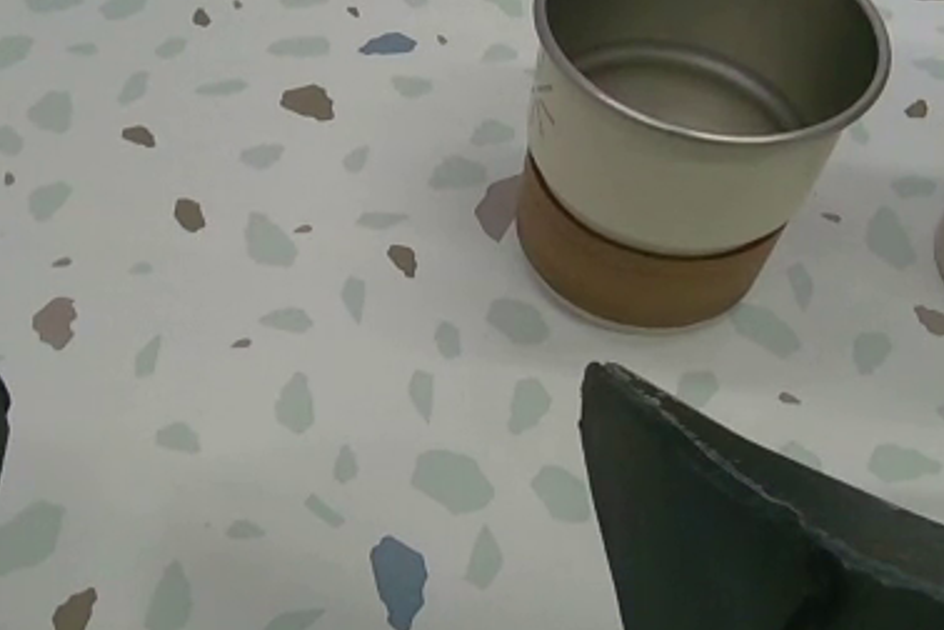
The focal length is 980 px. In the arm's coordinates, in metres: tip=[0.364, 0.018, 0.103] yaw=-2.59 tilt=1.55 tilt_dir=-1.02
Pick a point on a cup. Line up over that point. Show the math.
Cup: at (710, 63)
Where the gripper would land: (329, 604)
Error right in the image ≈ 0.106 m
Error up in the image ≈ 0.128 m
Image right, in the arm's axes = (cos(yaw), sin(yaw)) = (cos(-2.59), sin(-2.59)) = (-0.852, -0.524)
Image up, in the arm's axes = (-sin(yaw), cos(yaw)) = (0.524, -0.852)
Move = error right × image right + error up × image up = 0.106 × (-0.852, -0.524) + 0.128 × (0.524, -0.852) = (-0.023, -0.165) m
Goal = tip + move = (0.364, 0.018) + (-0.023, -0.165) = (0.341, -0.147) m
Distance to move = √((-0.023)² + (-0.165)²) = 0.167 m
Lined up already (within 0.02 m)? 0.167 ≥ 0.02, so no
